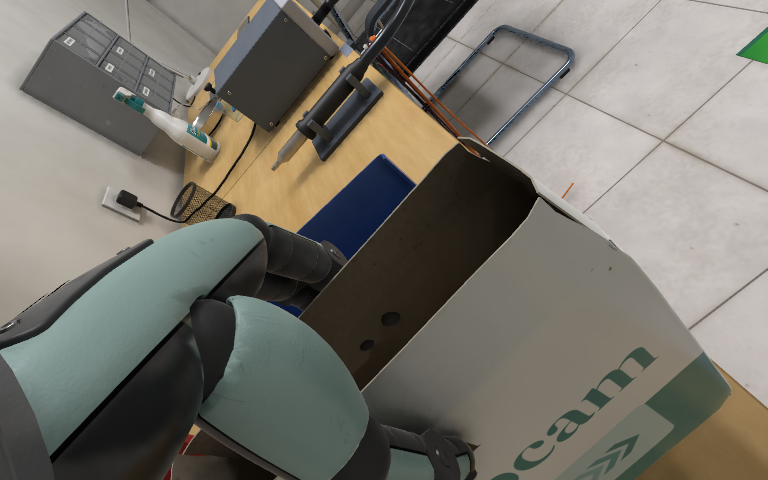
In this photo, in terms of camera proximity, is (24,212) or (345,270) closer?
(345,270)

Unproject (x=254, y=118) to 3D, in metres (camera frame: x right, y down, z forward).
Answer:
(-0.280, -0.263, 0.929)

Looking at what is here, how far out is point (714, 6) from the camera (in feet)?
3.996

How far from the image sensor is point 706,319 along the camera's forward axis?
901mm

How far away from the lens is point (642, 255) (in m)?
1.045

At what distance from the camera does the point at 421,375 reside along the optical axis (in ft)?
0.361

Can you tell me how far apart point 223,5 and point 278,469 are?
11.271ft

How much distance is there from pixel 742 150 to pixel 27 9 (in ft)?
7.037

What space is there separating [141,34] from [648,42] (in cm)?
222.4

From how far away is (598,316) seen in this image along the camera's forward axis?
122mm

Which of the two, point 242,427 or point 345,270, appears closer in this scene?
point 242,427

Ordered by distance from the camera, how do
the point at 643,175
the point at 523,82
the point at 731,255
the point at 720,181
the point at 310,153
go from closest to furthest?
the point at 310,153, the point at 731,255, the point at 720,181, the point at 643,175, the point at 523,82

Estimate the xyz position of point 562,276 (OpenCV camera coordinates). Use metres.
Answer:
(0.045, 0.009, 0.108)

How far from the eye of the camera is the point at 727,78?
1.100m

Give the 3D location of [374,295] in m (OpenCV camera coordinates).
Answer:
(-0.003, 0.020, 0.157)

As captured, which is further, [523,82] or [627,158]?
[523,82]

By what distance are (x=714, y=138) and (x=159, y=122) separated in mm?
1390

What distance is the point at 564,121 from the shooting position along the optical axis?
1.396m

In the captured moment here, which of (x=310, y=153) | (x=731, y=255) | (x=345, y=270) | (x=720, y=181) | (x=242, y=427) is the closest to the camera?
(x=242, y=427)

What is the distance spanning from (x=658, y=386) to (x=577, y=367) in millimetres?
57

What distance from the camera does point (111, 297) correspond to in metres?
0.065

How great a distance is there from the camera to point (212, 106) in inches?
54.69

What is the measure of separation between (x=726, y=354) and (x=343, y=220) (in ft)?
2.880
